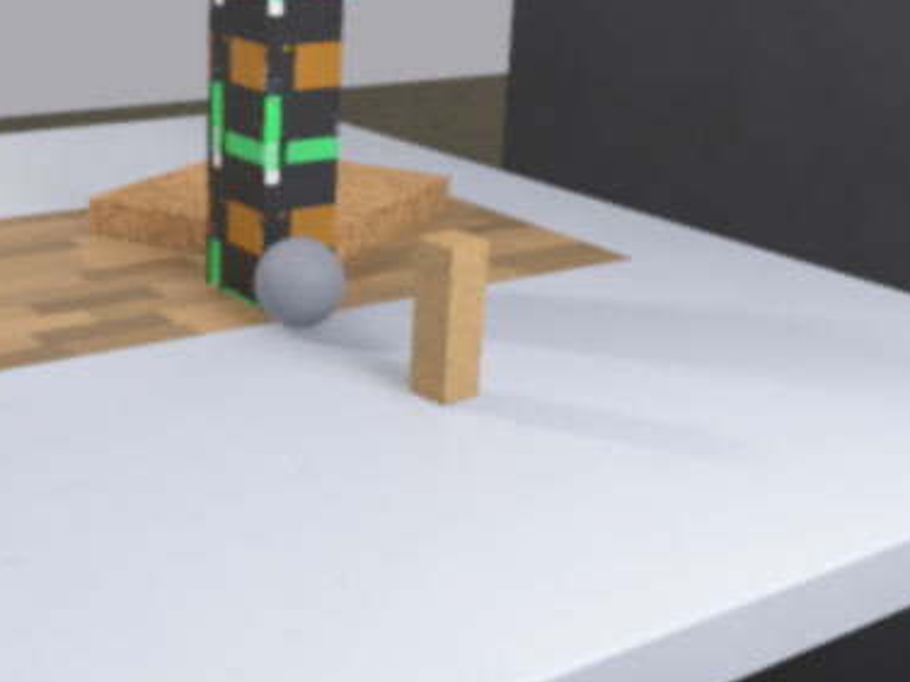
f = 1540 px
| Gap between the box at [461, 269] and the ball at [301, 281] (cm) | 6.9 |
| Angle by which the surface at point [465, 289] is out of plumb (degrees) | 0 |
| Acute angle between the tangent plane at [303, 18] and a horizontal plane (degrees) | 90 |
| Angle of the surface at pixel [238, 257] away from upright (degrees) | 0 |
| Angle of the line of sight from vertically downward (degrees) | 71 |
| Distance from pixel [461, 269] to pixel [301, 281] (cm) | 9.8 |
